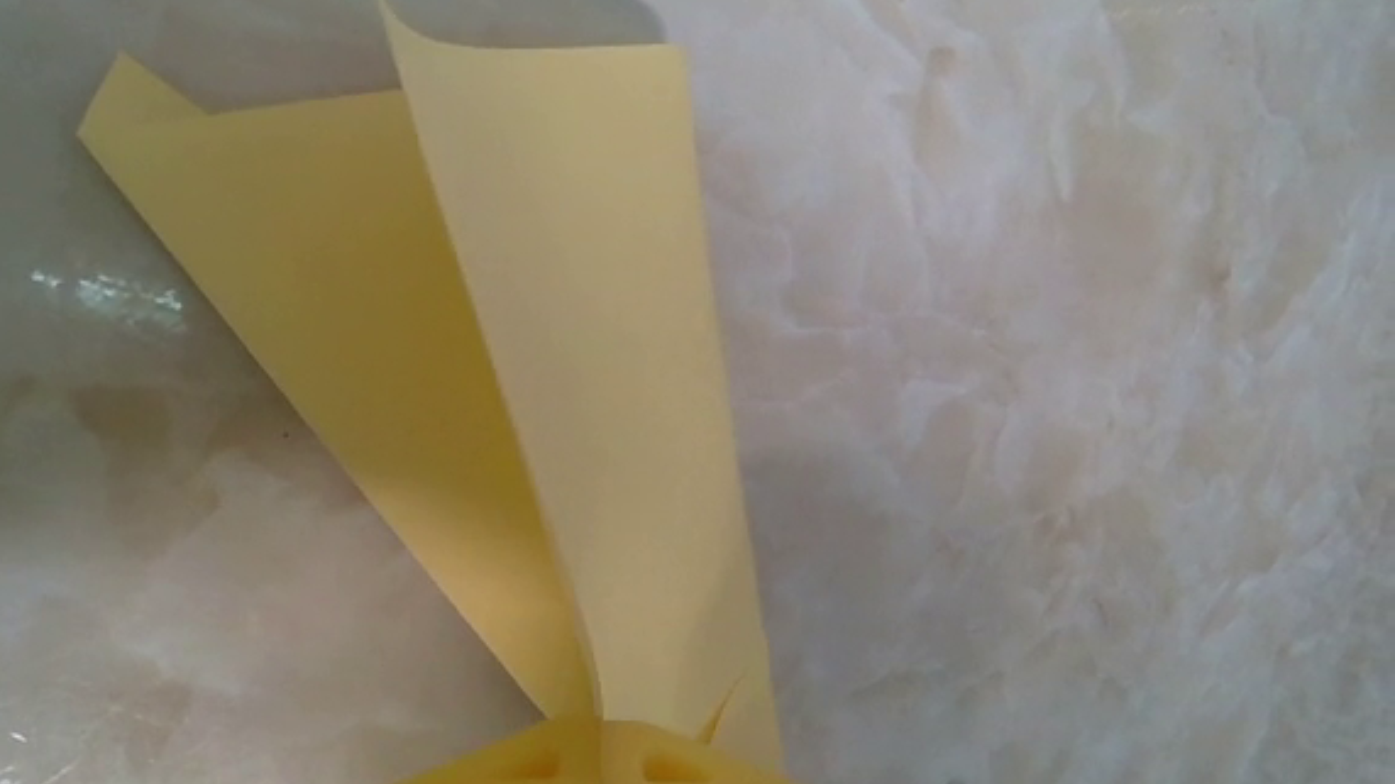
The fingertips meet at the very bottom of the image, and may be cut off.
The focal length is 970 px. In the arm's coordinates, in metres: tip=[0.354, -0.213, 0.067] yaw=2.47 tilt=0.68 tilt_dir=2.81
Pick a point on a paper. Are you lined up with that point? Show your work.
Paper: pixel (458, 260)
Spot straight below the gripper: (376, 587)
Error right in the image ≈ 0.011 m
Error up in the image ≈ 0.046 m
Image right, in the arm's axes = (cos(yaw), sin(yaw)) = (cos(2.47), sin(2.47)) = (-0.783, 0.622)
Image up, in the arm's axes = (-sin(yaw), cos(yaw)) = (-0.622, -0.783)
Move = error right × image right + error up × image up = 0.011 × (-0.783, 0.622) + 0.046 × (-0.622, -0.783) = (-0.037, -0.029) m
New position = tip + move = (0.354, -0.213) + (-0.037, -0.029) = (0.317, -0.242) m
Length of the move = √((-0.037)² + (-0.029)²) = 0.047 m
Lined up (within 0.02 m)? 0.047 ≥ 0.02, so no
